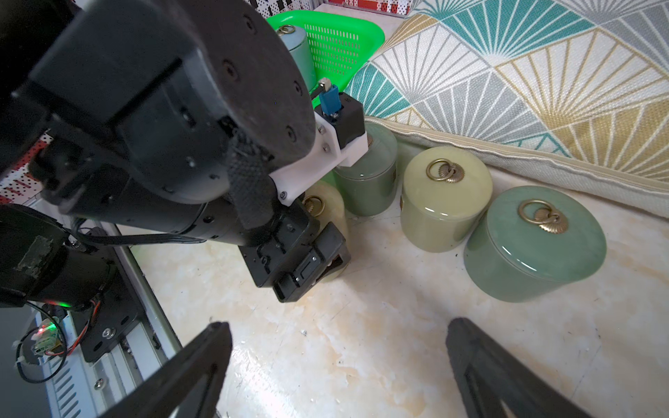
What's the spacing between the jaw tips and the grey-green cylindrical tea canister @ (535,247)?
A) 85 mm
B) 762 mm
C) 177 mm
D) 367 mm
C)

